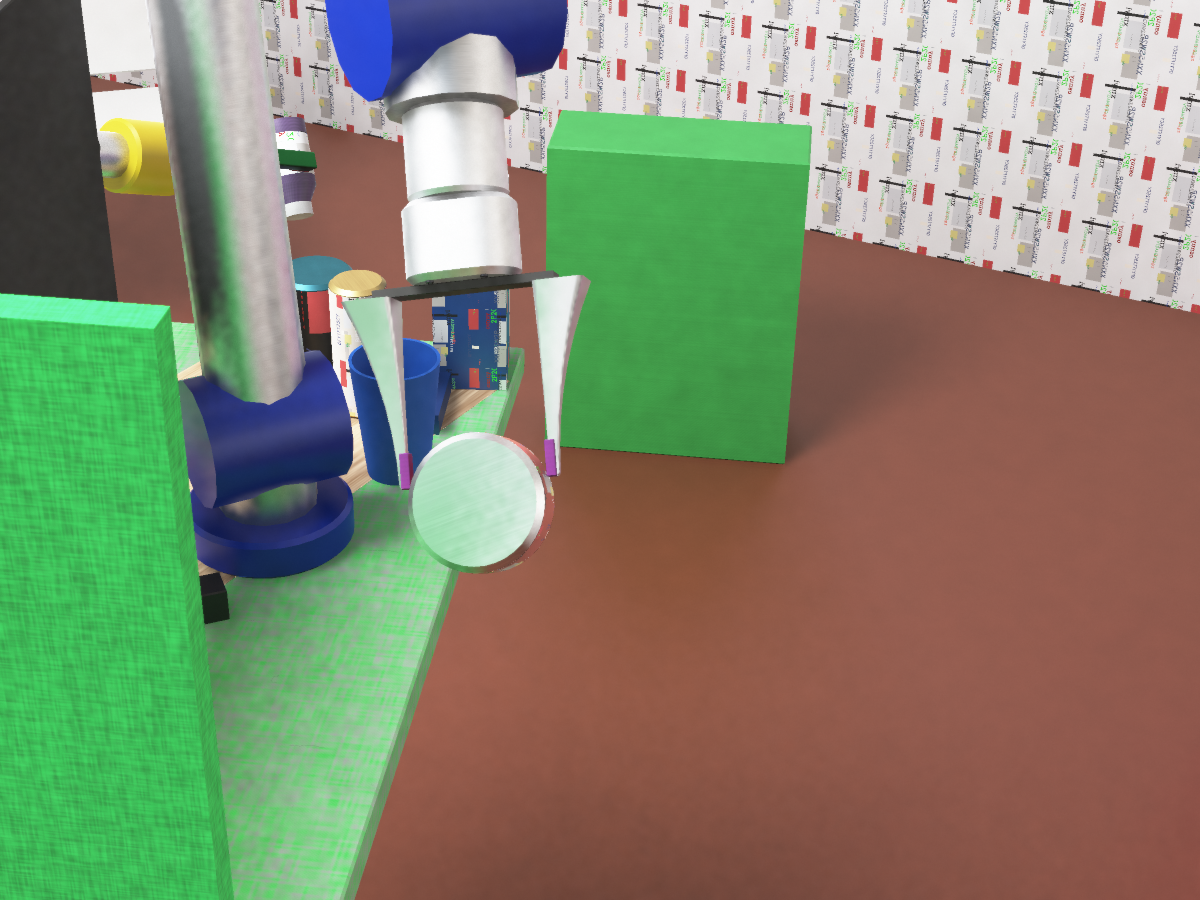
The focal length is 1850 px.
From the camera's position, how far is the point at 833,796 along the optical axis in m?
2.69

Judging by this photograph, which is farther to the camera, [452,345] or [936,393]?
[936,393]

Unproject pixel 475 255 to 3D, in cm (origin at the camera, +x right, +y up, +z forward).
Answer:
(-7.5, 11.7, 110.9)

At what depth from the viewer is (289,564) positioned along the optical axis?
1.51m

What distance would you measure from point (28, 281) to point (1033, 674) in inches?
80.36

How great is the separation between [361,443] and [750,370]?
5.775 ft

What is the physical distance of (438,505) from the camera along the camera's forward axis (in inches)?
43.77

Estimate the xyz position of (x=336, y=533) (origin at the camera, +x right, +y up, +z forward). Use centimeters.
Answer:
(-21.8, -6.9, 153.3)

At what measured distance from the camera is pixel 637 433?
3.49m

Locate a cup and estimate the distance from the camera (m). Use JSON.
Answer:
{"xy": [416, 404], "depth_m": 1.601}

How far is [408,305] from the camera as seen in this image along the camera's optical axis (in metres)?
4.03

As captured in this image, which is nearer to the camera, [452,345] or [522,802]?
[452,345]

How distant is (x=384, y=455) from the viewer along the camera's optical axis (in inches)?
64.08

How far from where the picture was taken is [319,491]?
157.0cm

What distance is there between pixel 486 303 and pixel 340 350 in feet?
0.48

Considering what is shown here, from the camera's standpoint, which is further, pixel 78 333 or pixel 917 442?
pixel 917 442

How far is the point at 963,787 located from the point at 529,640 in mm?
731

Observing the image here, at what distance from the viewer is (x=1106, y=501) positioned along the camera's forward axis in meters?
3.40
